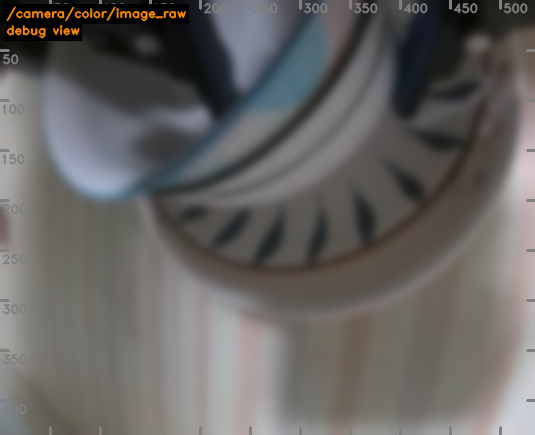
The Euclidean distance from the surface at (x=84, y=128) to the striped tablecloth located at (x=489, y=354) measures 8 in.
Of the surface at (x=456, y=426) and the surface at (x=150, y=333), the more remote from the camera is the surface at (x=150, y=333).
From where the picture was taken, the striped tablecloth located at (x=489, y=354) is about 5 in away.
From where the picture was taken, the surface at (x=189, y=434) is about 9 in away.
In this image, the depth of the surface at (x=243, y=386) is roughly 8 in.
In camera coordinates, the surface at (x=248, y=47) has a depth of 6 in.
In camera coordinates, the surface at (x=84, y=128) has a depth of 5 in.
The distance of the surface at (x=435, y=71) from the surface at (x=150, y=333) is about 10 in.
